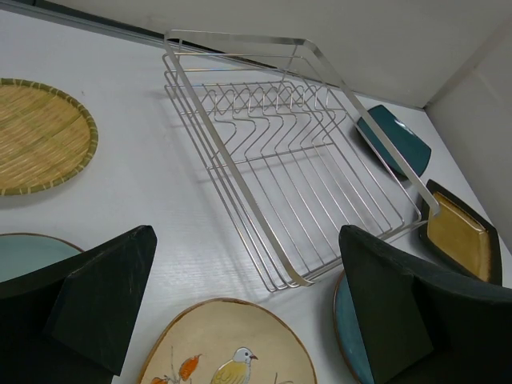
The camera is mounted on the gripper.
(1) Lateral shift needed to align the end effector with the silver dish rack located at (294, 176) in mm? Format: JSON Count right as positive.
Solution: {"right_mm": 69}
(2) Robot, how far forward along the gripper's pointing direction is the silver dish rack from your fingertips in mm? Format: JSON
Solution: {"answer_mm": 290}
